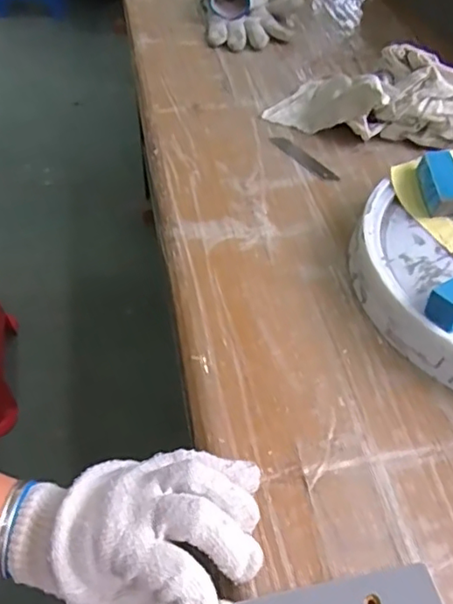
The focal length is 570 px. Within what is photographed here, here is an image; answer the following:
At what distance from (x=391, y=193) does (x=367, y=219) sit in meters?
0.061

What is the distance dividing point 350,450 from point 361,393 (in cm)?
4.9

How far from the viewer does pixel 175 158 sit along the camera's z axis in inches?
24.73

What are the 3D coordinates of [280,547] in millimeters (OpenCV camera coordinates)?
(33, 149, 339)

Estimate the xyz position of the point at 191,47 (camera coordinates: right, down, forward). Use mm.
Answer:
(-49, -360, 828)

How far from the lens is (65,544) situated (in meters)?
0.298

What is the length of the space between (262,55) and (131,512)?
70.6 cm

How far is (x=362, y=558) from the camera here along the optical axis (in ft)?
1.108

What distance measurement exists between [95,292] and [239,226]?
4.060 ft

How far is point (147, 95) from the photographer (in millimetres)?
733

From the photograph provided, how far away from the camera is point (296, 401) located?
41.4 centimetres

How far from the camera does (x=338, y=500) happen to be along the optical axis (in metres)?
0.362

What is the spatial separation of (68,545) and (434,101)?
566 millimetres

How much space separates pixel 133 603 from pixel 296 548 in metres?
0.102

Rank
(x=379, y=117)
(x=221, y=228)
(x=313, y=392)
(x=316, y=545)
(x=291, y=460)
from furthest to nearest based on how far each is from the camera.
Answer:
(x=379, y=117) > (x=221, y=228) > (x=313, y=392) > (x=291, y=460) > (x=316, y=545)

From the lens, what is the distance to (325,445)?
38.9cm

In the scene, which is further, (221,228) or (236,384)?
(221,228)

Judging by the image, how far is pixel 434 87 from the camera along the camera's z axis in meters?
0.626

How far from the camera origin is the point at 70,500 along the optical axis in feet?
1.039

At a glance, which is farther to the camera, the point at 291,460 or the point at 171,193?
the point at 171,193

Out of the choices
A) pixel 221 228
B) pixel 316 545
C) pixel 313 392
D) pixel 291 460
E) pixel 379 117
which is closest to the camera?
pixel 316 545

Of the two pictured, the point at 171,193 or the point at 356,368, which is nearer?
the point at 356,368

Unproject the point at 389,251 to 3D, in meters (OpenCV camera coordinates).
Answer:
(0.141, -0.043, 0.496)
